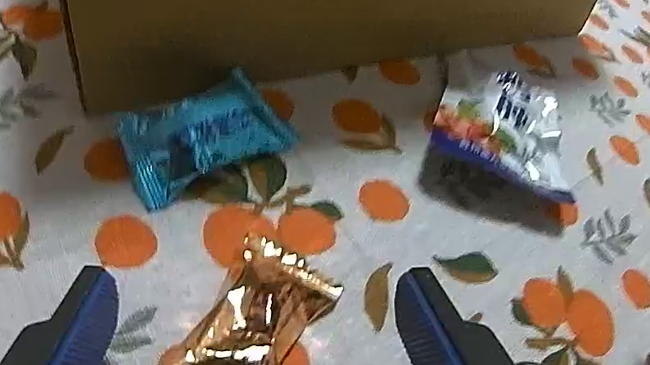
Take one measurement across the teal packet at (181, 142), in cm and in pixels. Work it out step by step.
Actual size ~ 5.7 cm
Edges: (128, 167), (266, 103)
Size in pixels = sqrt((266 - 128)**2 + (167 - 103)**2) = 152 px
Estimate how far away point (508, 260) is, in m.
0.16
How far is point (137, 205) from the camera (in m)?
0.17
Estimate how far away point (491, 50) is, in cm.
25.2
